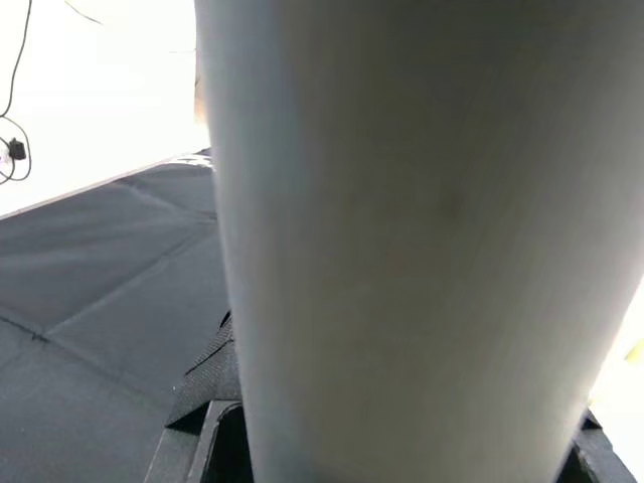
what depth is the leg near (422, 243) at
44 millimetres
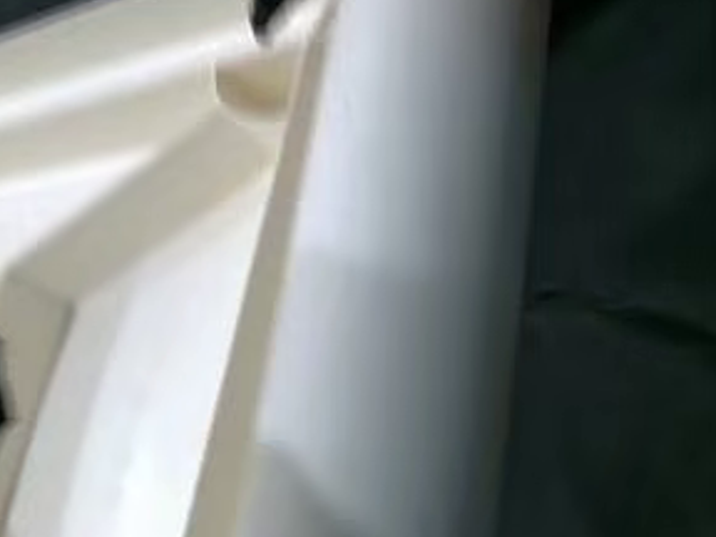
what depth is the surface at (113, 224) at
313 millimetres
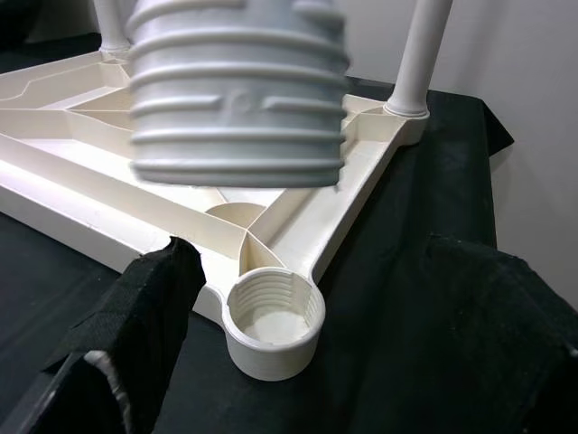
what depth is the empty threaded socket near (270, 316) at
206 millimetres
